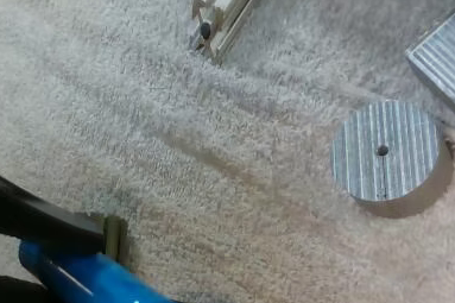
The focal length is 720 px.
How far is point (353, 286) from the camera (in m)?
0.354
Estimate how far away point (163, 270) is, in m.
0.416
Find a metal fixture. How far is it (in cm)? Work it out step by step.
Position in the image: (390, 156)
Opposite edges: (348, 119), (437, 197)
Size in the image = sqrt((437 - 348)^2 + (197 - 119)^2) = 118 px
Physical size: about 5.4 cm
Depth = focal length * physical size / size in the image = 720 * 5.4 / 118 = 32.9 cm
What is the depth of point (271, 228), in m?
0.385
